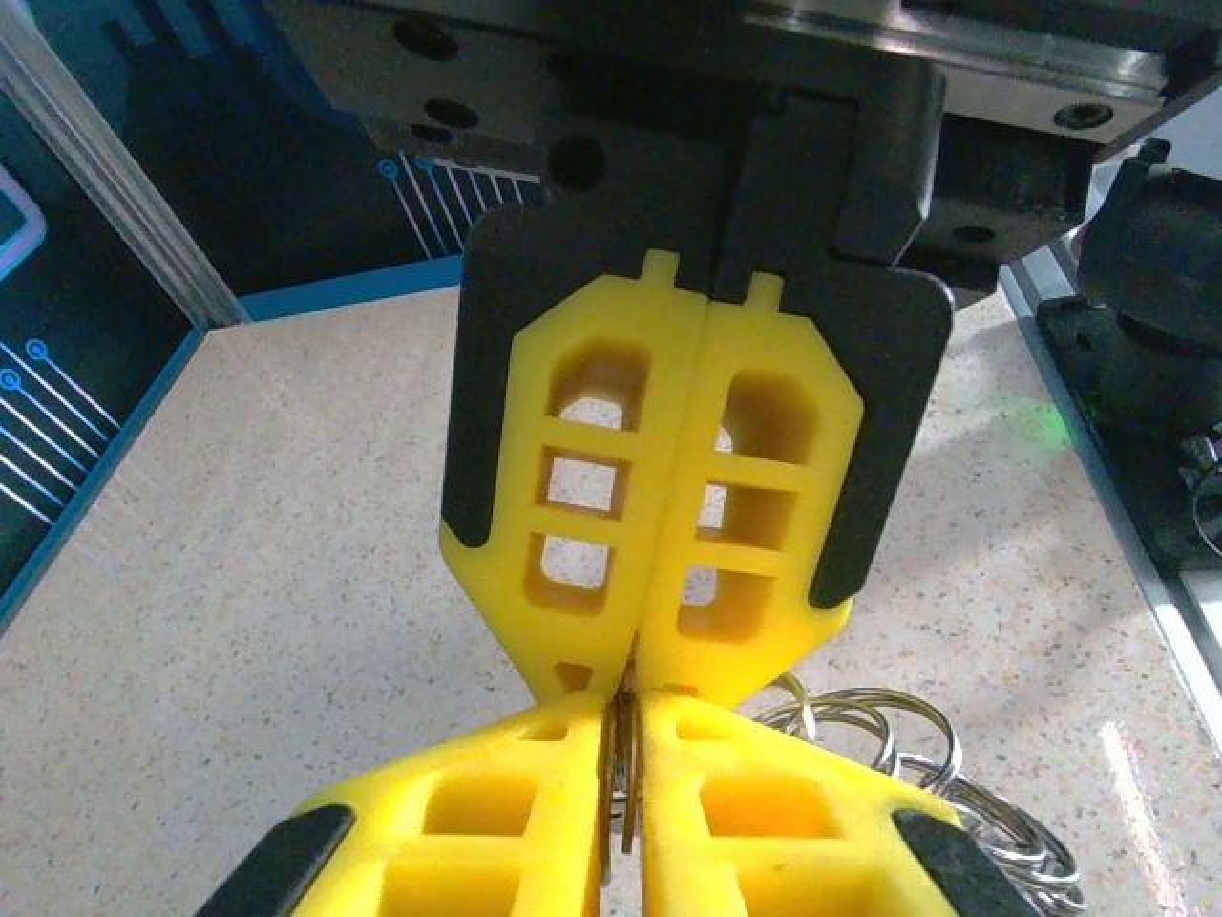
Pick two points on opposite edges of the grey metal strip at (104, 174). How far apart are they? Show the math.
Physical size ≈ 5.1 cm
Opposite edges: (84, 189), (130, 155)
Size in the image = √((130 − 84)² + (189 − 155)²) = 57 px
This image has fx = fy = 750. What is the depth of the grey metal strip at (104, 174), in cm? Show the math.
Depth = focal length × physical size / size in the image = 750 × 5.1 / 57 = 67.1 cm
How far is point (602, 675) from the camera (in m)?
0.092
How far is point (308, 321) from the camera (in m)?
0.701
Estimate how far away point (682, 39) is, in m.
0.073
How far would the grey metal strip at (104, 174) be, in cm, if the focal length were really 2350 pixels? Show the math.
Depth = focal length × physical size / size in the image = 2350 × 5.1 / 57 = 210.3 cm
